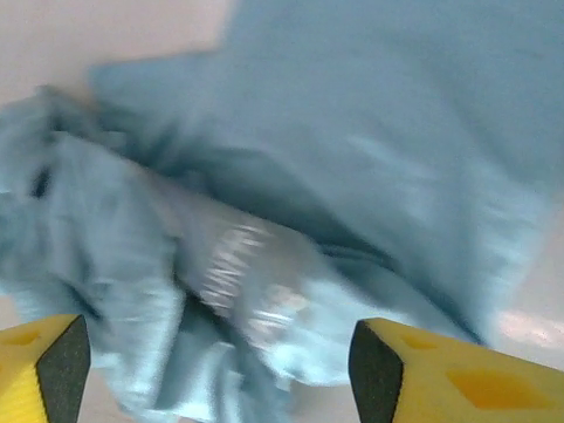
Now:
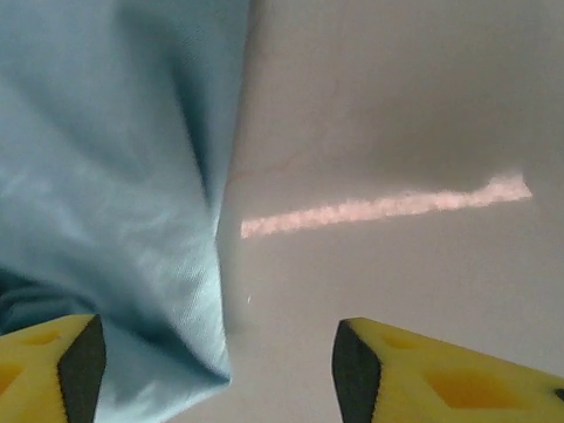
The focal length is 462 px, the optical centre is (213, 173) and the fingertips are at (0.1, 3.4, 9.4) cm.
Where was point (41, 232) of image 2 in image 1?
[387, 206]
